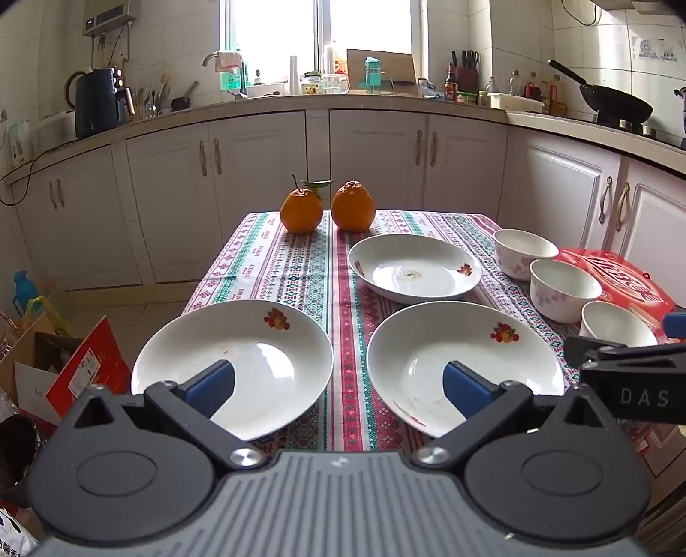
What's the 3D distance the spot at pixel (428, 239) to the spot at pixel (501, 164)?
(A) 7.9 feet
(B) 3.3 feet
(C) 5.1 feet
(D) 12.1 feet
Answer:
B
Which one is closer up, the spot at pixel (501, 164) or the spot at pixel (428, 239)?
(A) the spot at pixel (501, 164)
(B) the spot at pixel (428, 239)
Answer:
B
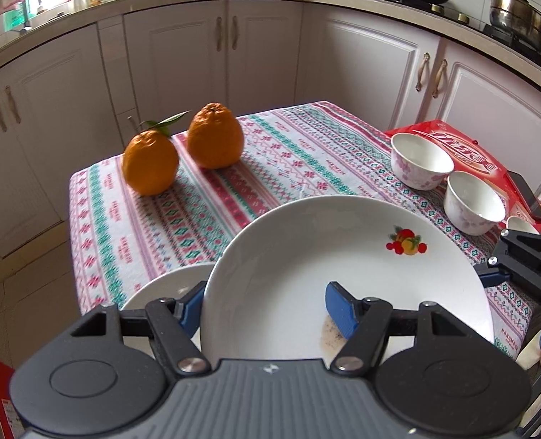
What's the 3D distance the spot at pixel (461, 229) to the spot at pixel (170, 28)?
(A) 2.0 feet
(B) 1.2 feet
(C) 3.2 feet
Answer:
C
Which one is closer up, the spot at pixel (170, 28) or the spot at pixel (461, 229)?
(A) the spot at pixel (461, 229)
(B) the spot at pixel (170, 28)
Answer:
A
